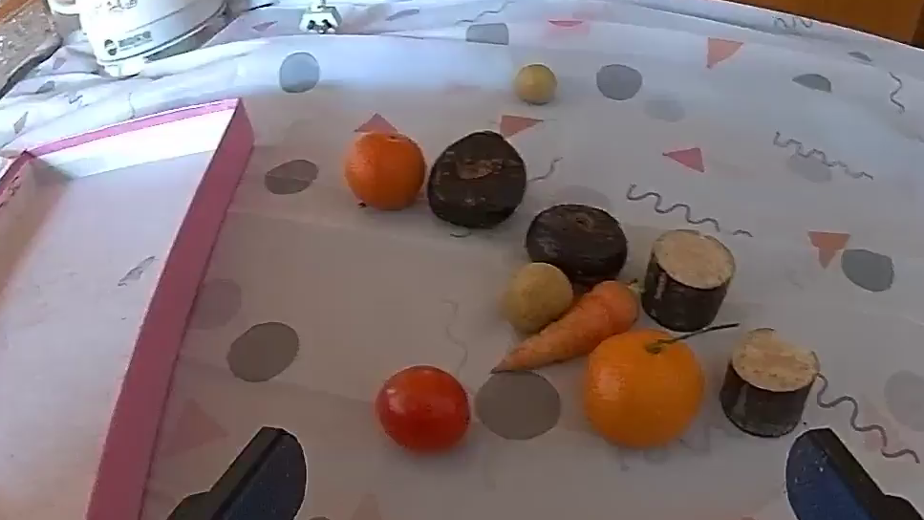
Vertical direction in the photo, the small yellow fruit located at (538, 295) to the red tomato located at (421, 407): down.
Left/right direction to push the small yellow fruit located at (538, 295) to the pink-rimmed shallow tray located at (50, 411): left.
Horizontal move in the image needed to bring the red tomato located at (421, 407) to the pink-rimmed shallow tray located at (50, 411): left.
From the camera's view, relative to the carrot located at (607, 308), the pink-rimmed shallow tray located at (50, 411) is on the left.
